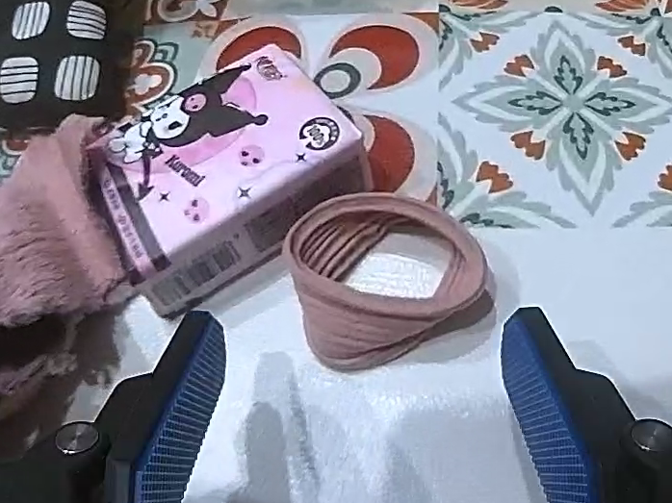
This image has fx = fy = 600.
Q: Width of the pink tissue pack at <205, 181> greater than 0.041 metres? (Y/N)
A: Y
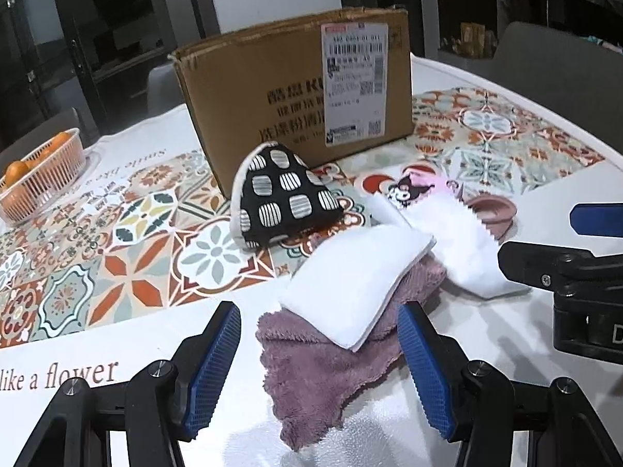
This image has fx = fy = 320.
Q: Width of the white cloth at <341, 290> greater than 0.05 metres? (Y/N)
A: Y
